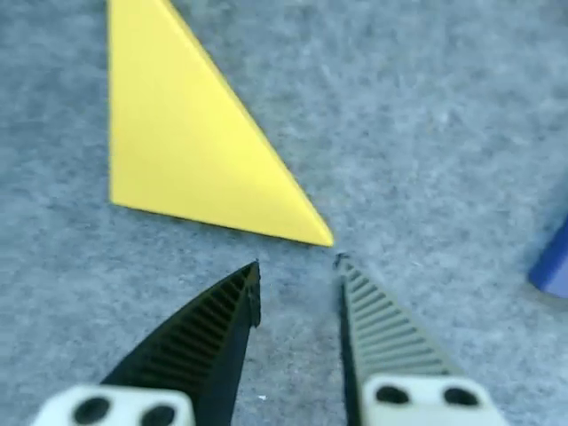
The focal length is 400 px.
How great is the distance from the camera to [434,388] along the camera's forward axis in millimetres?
77

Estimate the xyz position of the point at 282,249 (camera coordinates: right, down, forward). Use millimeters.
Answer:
(0, 12, 136)

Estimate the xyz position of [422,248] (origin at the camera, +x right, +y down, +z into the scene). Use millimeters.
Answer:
(47, 12, 136)

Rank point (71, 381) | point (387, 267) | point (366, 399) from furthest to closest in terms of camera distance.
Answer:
point (71, 381) → point (387, 267) → point (366, 399)

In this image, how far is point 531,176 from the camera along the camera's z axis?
0.125m

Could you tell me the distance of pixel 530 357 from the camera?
15.7cm

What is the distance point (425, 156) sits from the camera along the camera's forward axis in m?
0.122

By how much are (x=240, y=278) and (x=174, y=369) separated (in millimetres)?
39

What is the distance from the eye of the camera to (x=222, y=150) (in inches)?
4.33

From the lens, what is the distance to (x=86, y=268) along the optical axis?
13.9cm

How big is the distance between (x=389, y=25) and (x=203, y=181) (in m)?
0.065

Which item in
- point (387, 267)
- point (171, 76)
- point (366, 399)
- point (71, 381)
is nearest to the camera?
point (366, 399)

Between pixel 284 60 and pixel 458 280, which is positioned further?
pixel 458 280

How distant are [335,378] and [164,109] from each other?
4.71 inches

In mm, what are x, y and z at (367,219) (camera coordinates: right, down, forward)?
(28, 2, 131)

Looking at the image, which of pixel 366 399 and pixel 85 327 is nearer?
pixel 366 399

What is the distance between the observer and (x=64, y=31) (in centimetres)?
10.6

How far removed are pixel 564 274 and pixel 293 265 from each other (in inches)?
3.45

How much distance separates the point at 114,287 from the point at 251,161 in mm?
72

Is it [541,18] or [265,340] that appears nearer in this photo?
[541,18]

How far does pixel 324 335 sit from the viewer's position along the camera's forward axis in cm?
15.2

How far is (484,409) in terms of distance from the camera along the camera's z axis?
7.2 centimetres

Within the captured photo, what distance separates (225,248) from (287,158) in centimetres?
3.8
